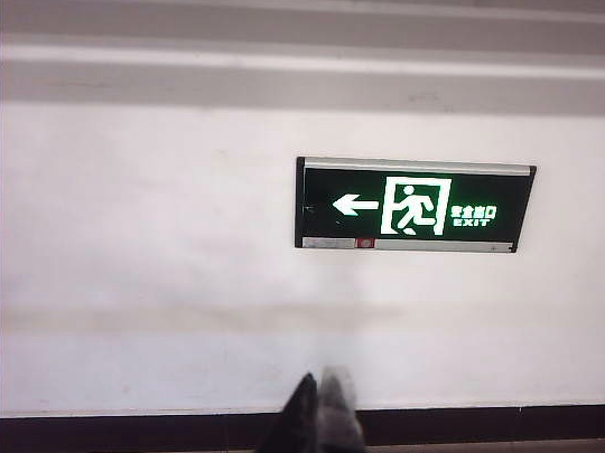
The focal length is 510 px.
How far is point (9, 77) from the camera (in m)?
0.682
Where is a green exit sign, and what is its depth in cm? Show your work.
Position in the image: (355, 204)
Endpoints: (296, 202), (524, 209)
Span in pixels = sqrt((524 - 296)^2 + (209 - 202)^2) = 228 px
True span ≈ 37.2 cm
Distance from the camera = focal length * true span / span in pixels = 510 * 37.2 / 228 = 83.2 cm
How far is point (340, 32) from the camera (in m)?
0.691
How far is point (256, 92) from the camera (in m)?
0.719
